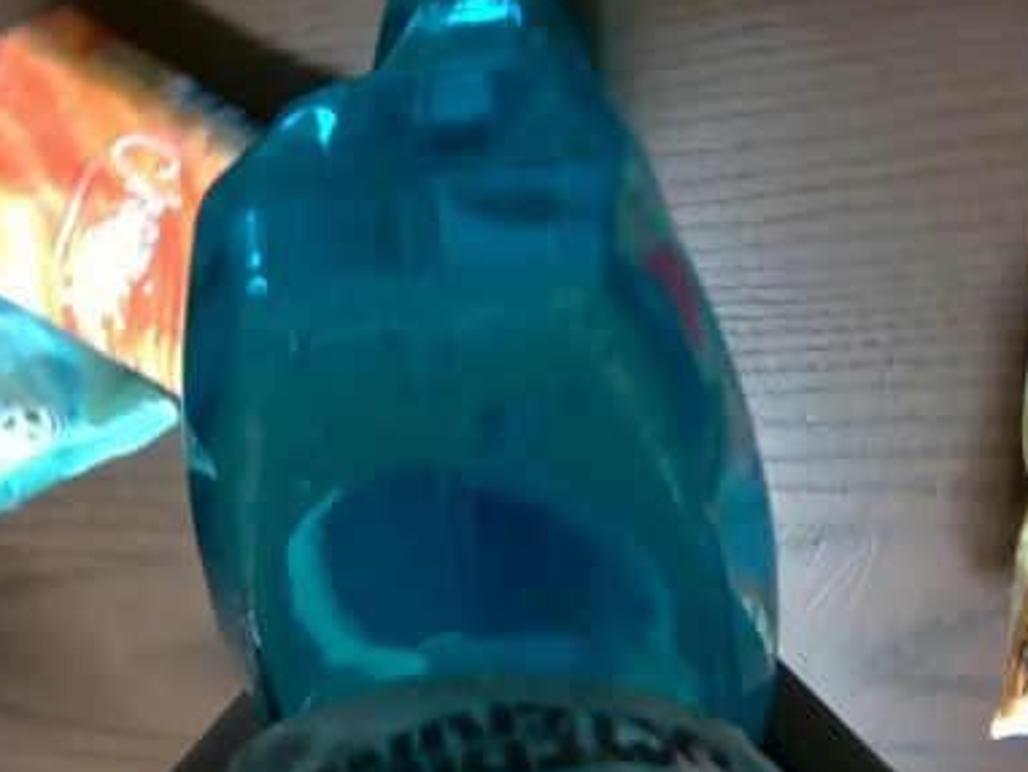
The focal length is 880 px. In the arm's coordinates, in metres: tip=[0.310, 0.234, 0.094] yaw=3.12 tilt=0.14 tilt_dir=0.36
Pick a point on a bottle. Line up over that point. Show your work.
Bottle: pixel (484, 527)
Going straight down, the gripper lands at: (564, 316)
Offset right in the image ≈ 0.001 m
Offset up in the image ≈ 0.034 m (measured in the arm's xy plane; from this camera angle, the point appears below the landing spot)
Image right, in the arm's axes = (cos(yaw), sin(yaw)) = (cos(3.12), sin(3.12)) = (-1.000, 0.022)
Image up, in the arm's axes = (-sin(yaw), cos(yaw)) = (-0.022, -1.000)
Move = offset right × image right + offset up × image up = 0.001 × (-1.000, 0.022) + 0.034 × (-0.022, -1.000) = (-0.002, -0.034) m
Goal = tip + move = (0.310, 0.234) + (-0.002, -0.034) = (0.308, 0.200) m
Length of the move = √((-0.002)² + (-0.034)²) = 0.034 m
Already lined up (within 0.02 m)? 0.034 ≥ 0.02, so no
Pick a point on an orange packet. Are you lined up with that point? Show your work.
Orange packet: pixel (106, 149)
Going straight down, the gripper lands at: (564, 316)
Offset right in the image ≈ -0.079 m
Offset up in the image ≈ 0.040 m
Image right, in the arm's axes = (cos(yaw), sin(yaw)) = (cos(3.12), sin(3.12)) = (-1.000, 0.022)
Image up, in the arm's axes = (-sin(yaw), cos(yaw)) = (-0.022, -1.000)
Move = offset right × image right + offset up × image up = -0.079 × (-1.000, 0.022) + 0.040 × (-0.022, -1.000) = (0.078, -0.042) m
Goal = tip + move = (0.310, 0.234) + (0.078, -0.042) = (0.388, 0.192) m
Length of the move = √(0.078² + (-0.042)²) = 0.089 m
Lined up (within 0.02 m)? 0.089 ≥ 0.02, so no
